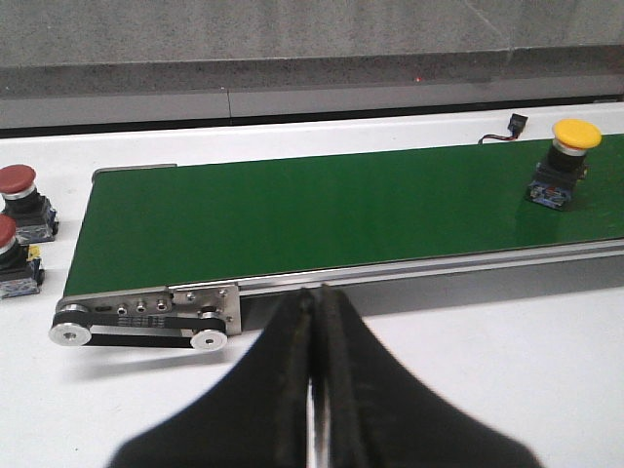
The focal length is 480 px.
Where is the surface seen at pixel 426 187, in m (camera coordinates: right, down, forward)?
(0.108, -0.024, 0.455)

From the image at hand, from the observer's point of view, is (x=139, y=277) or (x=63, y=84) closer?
(x=139, y=277)

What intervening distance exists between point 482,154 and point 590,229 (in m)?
0.13

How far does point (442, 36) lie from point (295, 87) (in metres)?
0.21

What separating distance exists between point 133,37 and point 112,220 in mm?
310

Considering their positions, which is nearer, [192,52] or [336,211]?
[336,211]

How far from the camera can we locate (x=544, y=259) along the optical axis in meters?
0.41

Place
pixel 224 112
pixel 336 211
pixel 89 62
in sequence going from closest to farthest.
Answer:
1. pixel 336 211
2. pixel 89 62
3. pixel 224 112

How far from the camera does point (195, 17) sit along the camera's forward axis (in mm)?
669

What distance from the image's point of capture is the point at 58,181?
0.55m

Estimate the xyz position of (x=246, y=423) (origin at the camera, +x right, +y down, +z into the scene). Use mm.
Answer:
(-9, 27, 62)

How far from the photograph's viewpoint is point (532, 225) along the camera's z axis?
16.59 inches

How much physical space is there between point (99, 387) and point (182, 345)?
71 mm

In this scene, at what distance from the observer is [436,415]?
0.209ft

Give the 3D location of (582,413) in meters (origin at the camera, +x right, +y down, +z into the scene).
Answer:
(0.207, 0.155, 0.371)

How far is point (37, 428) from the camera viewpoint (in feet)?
1.15

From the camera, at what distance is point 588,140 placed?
0.40 m

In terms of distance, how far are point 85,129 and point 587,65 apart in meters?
0.68

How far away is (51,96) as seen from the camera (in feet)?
1.91

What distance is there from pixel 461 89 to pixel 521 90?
9.2 centimetres

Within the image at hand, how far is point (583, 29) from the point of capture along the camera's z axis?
68.1 centimetres

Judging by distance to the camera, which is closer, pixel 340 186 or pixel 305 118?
pixel 340 186

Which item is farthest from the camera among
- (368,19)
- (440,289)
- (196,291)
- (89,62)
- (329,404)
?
(368,19)
